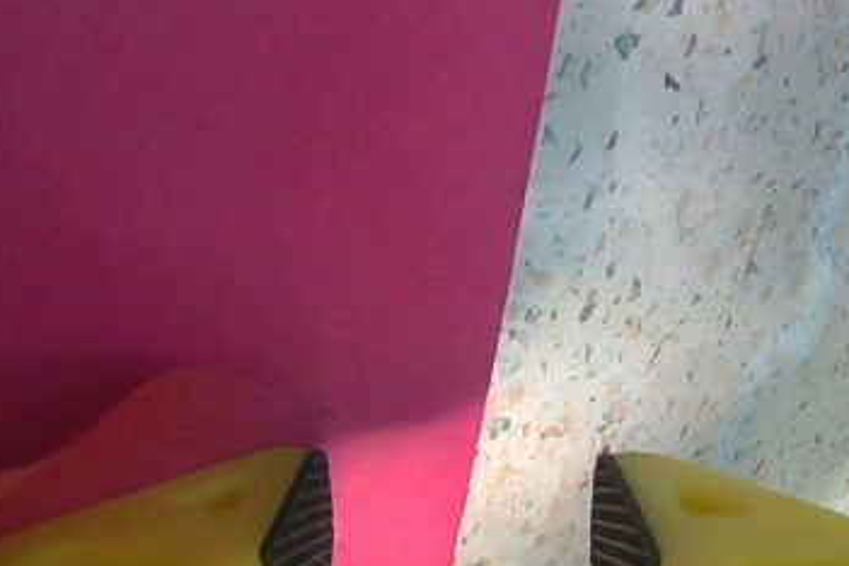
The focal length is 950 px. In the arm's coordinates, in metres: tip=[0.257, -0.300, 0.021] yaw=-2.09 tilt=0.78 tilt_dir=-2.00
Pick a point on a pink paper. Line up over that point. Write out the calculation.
Pink paper: pixel (112, 71)
Where the gripper would land: (392, 443)
Error right in the picture ≈ -0.023 m
Error up in the picture ≈ 0.047 m
Picture right, in the arm's axes = (cos(yaw), sin(yaw)) = (cos(-2.09), sin(-2.09)) = (-0.496, -0.868)
Picture up, in the arm's axes = (-sin(yaw), cos(yaw)) = (0.868, -0.496)
Move = error right × picture right + error up × picture up = -0.023 × (-0.496, -0.868) + 0.047 × (0.868, -0.496) = (0.052, -0.003) m
Target = tip + move = (0.257, -0.300) + (0.052, -0.003) = (0.309, -0.303) m
Length of the move = √(0.052² + (-0.003)²) = 0.052 m
Lined up before the move (within 0.02 m)? 0.052 ≥ 0.02, so no
